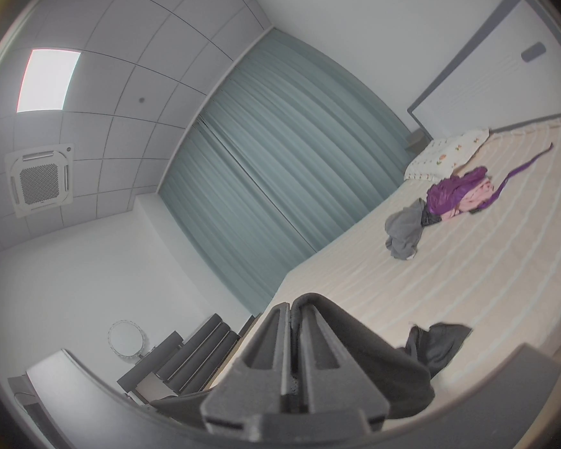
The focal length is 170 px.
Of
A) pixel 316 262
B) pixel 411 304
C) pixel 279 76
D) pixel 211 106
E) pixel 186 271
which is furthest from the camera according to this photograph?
pixel 186 271

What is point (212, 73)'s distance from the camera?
1624 millimetres

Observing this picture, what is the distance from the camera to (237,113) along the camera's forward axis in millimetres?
1863

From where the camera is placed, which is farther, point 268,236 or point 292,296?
point 268,236

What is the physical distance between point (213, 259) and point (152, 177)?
1753 millimetres

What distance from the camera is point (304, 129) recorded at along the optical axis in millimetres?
1662

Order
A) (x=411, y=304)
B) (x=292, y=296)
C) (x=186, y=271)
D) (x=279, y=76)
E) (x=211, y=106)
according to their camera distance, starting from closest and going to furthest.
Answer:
(x=411, y=304) < (x=292, y=296) < (x=279, y=76) < (x=211, y=106) < (x=186, y=271)

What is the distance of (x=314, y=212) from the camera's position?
1.86m

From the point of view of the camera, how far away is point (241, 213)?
7.190 ft

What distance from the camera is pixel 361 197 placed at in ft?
5.40

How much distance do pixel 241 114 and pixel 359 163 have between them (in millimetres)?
1559

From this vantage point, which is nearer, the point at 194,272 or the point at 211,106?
the point at 211,106

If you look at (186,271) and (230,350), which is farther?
(186,271)

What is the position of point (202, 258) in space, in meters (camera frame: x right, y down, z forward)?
(-1.324, 0.587, 2.681)

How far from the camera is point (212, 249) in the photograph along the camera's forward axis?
256.7 cm

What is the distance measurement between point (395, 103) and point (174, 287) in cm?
372.7

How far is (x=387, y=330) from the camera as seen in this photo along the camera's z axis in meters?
0.35

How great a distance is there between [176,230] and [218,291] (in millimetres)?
1260

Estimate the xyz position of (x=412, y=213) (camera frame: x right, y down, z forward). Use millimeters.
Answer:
(557, -43, 582)

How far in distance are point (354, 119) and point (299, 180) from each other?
0.90 meters

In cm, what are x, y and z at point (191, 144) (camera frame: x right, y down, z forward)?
(-136.4, -120.1, 222.4)

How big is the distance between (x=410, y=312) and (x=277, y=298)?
1104 millimetres

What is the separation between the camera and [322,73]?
1417 mm
